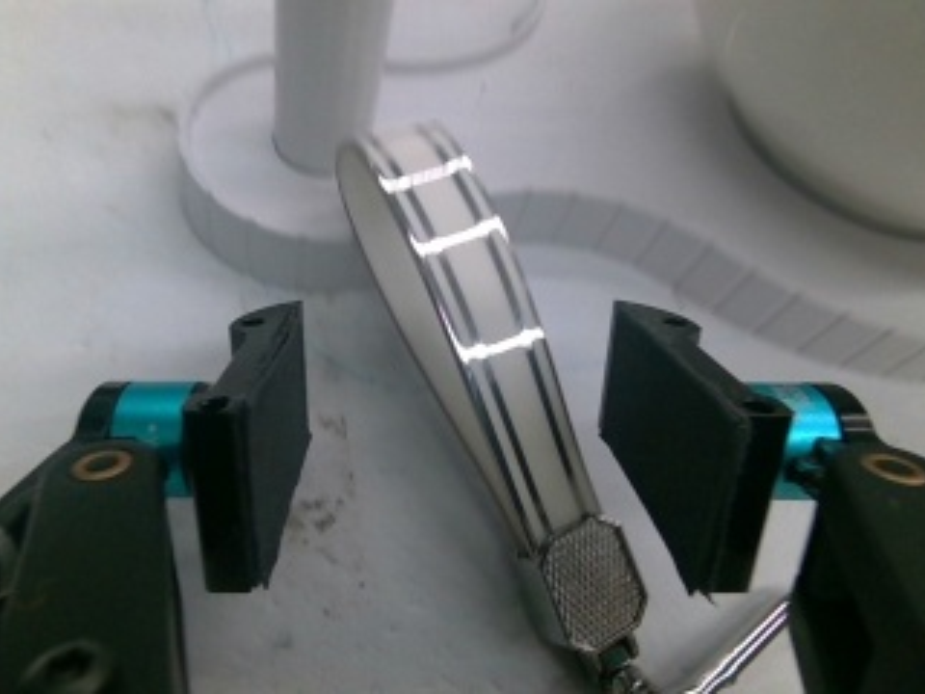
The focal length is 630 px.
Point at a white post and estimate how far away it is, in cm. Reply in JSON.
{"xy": [330, 33], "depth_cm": 10.4}
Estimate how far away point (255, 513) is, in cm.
7.1
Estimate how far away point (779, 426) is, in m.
0.069
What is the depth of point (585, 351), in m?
0.132
